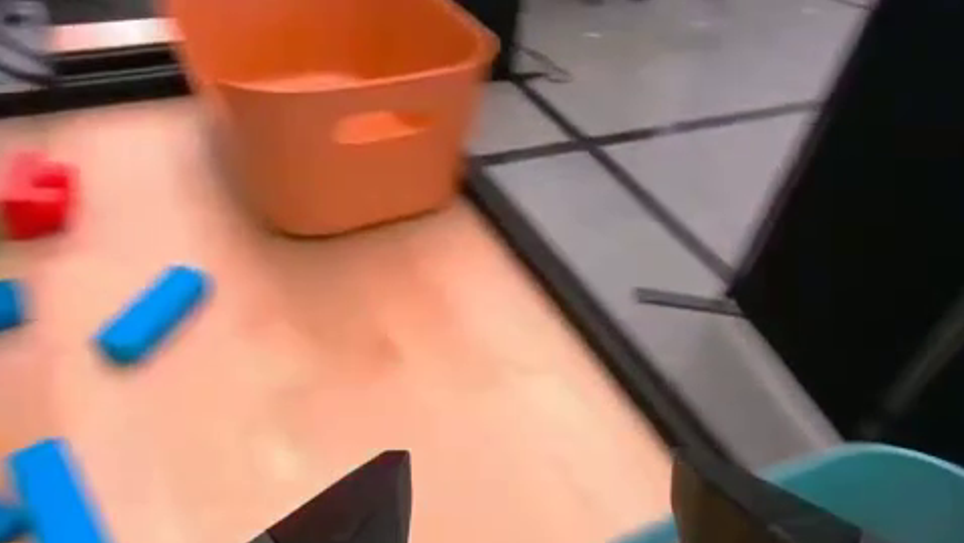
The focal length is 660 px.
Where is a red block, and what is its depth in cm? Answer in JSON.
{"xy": [39, 188], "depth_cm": 43.6}
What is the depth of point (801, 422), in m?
1.482
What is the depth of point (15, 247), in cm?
43.8
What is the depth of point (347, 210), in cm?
45.4
